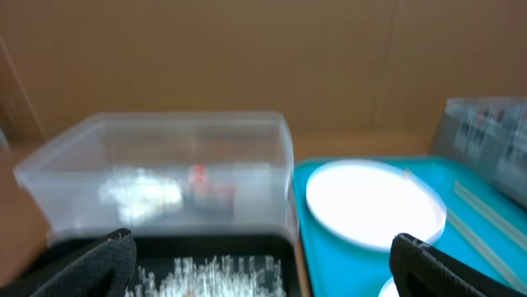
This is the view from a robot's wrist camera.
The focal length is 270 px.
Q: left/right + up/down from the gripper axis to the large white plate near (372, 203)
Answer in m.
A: The gripper should go 0.159 m to the right and 0.172 m down.
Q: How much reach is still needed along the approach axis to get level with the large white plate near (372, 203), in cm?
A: 24.6 cm or so.
